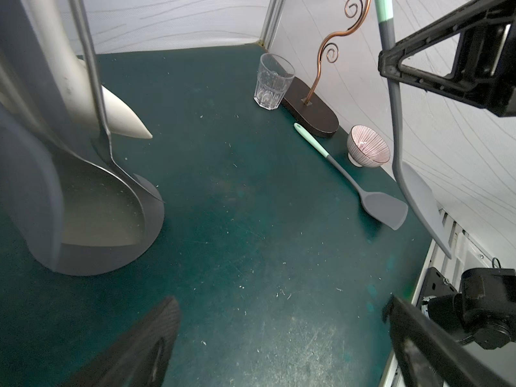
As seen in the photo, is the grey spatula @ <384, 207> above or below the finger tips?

Above

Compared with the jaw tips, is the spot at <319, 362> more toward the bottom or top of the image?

Bottom

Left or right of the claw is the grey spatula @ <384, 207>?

Right

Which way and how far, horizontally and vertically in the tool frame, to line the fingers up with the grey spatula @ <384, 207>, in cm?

Right: 21.8 centimeters, down: 16.0 centimeters

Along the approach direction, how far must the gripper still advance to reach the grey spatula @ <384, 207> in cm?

33.4 centimeters

